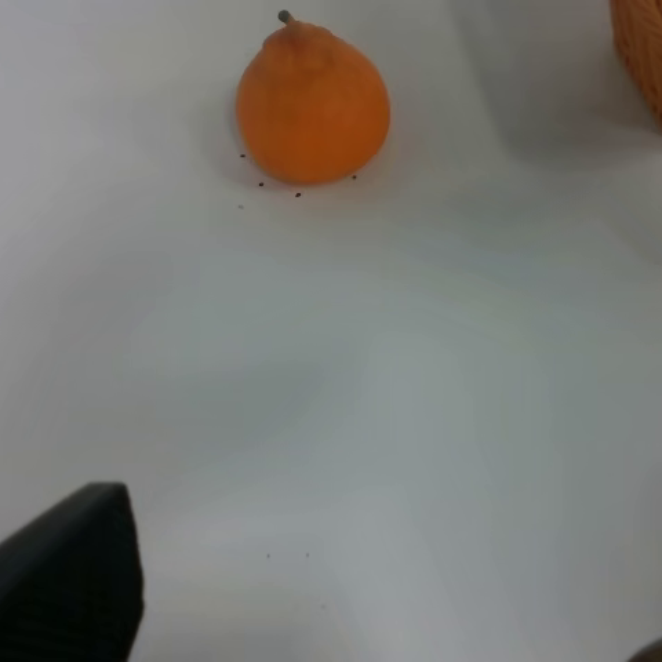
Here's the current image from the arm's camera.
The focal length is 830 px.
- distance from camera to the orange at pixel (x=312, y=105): 42 centimetres
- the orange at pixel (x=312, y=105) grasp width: 8 centimetres
